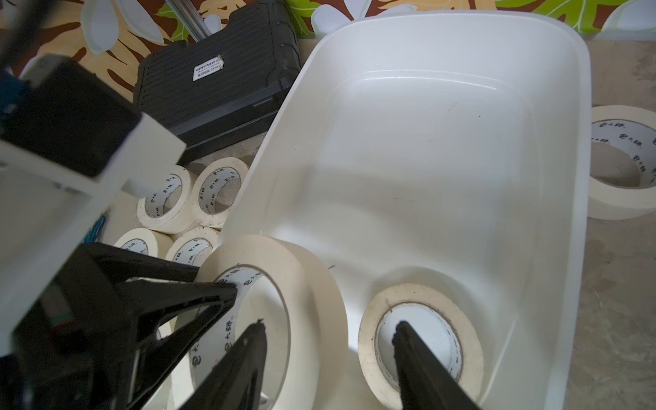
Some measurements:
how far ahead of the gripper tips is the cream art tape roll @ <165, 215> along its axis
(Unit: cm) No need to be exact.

28

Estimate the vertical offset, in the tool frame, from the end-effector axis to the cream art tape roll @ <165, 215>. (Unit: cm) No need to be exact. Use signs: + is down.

10

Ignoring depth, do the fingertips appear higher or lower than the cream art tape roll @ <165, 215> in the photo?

lower

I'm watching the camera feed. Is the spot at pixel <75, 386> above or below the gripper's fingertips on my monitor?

below

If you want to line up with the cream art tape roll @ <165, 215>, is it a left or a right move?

left

